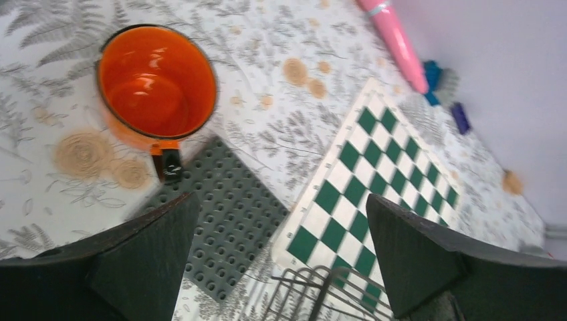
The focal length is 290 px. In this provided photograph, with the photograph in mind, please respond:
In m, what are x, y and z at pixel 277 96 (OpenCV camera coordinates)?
(-0.010, -0.086, 0.372)

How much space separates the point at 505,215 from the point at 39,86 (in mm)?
881

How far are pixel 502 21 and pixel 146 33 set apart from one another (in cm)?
51.5

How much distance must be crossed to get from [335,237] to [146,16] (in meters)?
0.348

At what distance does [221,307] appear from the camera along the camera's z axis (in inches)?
11.93

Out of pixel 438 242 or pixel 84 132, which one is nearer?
pixel 438 242

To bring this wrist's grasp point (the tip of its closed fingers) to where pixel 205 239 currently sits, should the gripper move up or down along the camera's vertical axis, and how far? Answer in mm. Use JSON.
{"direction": "down", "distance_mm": 59}

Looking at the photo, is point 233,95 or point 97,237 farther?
point 233,95

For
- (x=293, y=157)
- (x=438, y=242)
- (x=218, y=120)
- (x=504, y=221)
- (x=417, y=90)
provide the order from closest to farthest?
1. (x=438, y=242)
2. (x=218, y=120)
3. (x=293, y=157)
4. (x=417, y=90)
5. (x=504, y=221)

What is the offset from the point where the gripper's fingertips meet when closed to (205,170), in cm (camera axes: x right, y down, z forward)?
(-8.1, -1.2, 15.2)

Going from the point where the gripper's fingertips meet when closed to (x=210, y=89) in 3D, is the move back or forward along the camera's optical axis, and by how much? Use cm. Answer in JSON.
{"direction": "forward", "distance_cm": 9.0}

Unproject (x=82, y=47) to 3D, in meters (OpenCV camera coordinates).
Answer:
(-0.188, -0.107, 0.263)

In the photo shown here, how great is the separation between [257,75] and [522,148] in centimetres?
62.8

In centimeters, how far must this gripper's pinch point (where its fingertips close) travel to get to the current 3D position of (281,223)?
20.2

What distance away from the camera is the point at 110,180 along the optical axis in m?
0.263

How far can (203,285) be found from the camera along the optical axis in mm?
287

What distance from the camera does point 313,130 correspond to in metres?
0.398

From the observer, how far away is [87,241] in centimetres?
8.5

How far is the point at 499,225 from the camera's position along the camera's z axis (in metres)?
0.663

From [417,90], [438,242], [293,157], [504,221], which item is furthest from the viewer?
[504,221]

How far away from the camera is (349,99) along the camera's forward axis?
442 millimetres

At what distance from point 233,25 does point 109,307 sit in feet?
1.131

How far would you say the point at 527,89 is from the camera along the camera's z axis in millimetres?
518

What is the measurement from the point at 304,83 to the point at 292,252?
22.5 cm

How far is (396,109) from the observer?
50.3 cm

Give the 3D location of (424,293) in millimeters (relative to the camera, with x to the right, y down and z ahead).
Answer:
(43, 40, 88)

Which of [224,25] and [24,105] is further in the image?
[224,25]
